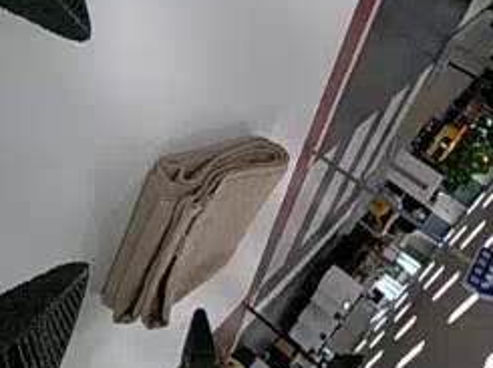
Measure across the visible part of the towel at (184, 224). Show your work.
Physical size ≈ 21.9 cm
Endpoints: (124, 322), (238, 137)
Size in pixels = √((238 − 124)² + (322 − 137)²) = 217 px
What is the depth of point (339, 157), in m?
4.490
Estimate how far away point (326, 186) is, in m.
4.717
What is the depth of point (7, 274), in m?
0.300
